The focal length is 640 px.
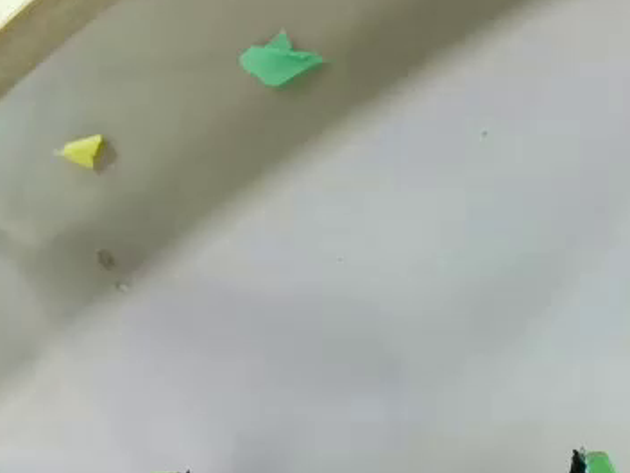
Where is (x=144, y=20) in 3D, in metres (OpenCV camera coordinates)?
(-0.071, -0.089, 0.251)

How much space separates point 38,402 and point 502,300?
185 mm

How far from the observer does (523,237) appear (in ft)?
0.641

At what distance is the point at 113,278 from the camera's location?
0.239m

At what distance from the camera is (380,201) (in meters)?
0.212

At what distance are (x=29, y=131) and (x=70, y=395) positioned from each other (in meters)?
0.112

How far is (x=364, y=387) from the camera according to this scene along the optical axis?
0.674 feet

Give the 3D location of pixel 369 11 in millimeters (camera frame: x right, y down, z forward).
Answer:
(18, -80, 222)

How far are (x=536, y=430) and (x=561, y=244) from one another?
0.059m

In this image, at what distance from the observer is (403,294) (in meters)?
0.206

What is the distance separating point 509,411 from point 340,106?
11.6 cm

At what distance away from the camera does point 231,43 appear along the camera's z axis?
236mm

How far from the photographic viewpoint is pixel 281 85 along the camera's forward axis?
0.746 ft

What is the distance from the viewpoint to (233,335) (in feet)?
0.726
